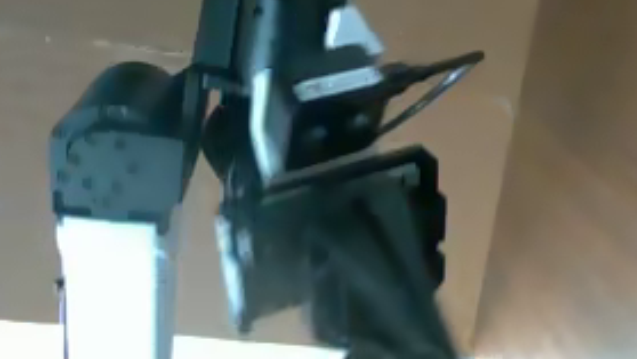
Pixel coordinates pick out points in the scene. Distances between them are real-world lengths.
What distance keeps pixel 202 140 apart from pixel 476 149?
2.124 ft

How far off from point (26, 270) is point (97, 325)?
63.9cm

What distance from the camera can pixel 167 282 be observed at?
1.379ft

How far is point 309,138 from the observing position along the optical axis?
0.291 m

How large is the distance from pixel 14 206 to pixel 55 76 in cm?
17.7

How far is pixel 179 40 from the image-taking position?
932mm

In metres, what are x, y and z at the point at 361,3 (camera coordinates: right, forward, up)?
(0.056, 0.921, 0.223)

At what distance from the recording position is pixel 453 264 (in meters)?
1.048

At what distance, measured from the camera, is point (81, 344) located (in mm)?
428

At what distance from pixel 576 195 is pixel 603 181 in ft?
0.204

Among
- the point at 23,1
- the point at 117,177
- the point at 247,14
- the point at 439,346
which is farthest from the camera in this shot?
the point at 23,1

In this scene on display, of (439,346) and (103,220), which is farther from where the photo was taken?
(103,220)

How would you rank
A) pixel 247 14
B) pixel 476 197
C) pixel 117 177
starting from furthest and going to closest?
1. pixel 476 197
2. pixel 117 177
3. pixel 247 14

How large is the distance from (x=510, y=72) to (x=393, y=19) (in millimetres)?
169

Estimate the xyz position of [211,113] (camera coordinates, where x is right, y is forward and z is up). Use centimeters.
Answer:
(-5.4, 38.5, 3.4)

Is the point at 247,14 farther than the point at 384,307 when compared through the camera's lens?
Yes

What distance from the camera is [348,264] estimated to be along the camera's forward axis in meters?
0.286

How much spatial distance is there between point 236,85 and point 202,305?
0.617 meters

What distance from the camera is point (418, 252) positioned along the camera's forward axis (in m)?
0.290

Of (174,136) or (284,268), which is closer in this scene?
(284,268)

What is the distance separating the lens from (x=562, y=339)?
769mm

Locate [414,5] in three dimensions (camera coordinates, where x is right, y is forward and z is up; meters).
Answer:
(0.123, 0.921, 0.221)

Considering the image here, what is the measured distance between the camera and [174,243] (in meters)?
0.411
